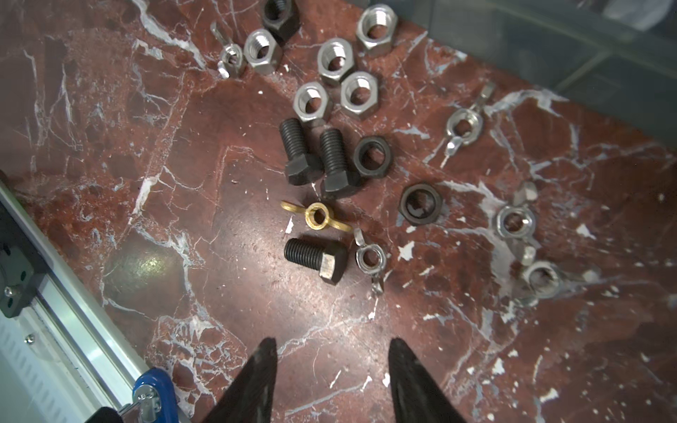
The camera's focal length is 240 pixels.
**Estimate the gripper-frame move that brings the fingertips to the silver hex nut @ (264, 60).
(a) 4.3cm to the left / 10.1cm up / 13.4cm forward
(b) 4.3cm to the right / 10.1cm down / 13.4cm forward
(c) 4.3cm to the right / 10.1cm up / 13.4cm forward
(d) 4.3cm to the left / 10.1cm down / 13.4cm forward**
(a)

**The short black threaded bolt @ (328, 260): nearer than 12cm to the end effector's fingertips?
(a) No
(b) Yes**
(b)

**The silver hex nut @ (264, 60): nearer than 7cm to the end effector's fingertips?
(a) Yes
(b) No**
(b)

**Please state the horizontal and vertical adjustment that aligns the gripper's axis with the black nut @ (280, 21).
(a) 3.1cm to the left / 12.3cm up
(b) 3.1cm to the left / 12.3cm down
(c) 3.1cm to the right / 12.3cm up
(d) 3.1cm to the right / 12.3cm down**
(a)

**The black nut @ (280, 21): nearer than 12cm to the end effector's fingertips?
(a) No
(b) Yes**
(a)

